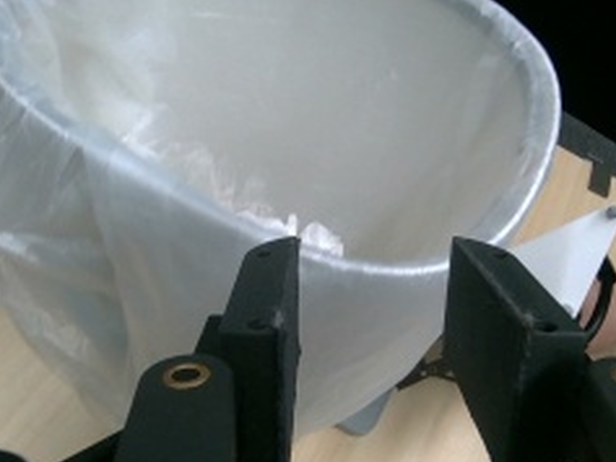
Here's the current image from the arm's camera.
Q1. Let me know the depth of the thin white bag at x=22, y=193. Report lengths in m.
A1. Roughly 0.18 meters from the viewpoint.

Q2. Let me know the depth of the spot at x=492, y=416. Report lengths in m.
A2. Roughly 0.08 meters from the viewpoint.

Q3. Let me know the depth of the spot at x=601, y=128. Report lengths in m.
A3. Roughly 1.36 meters from the viewpoint.

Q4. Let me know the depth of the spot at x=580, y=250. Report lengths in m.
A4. Roughly 0.28 meters from the viewpoint.

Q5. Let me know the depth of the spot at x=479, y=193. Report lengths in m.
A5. Roughly 0.25 meters from the viewpoint.

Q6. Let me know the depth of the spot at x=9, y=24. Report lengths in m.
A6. Roughly 0.19 meters from the viewpoint.

